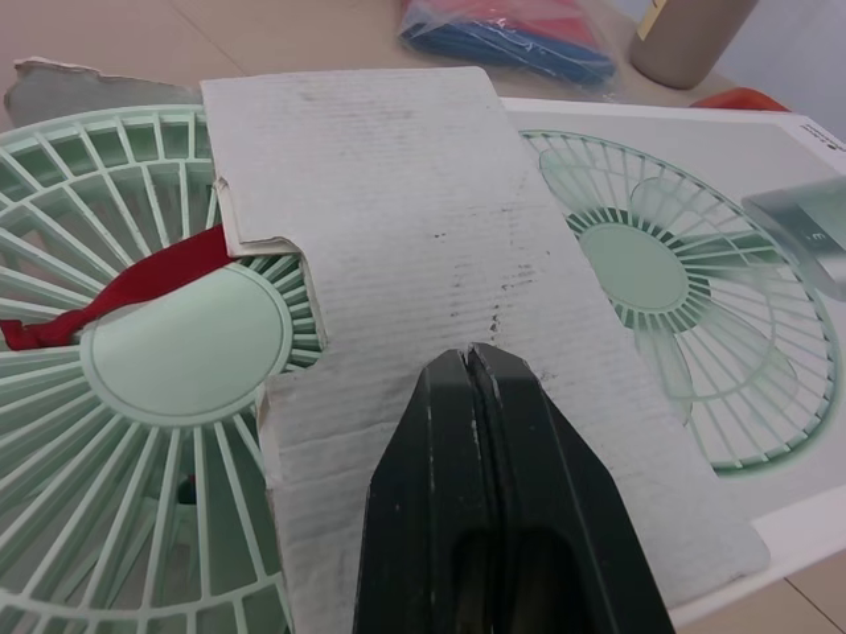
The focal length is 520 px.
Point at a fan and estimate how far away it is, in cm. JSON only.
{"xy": [723, 320], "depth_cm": 13.4}
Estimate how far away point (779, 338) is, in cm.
13.3
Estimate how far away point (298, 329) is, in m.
0.109
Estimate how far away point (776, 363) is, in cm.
12.8
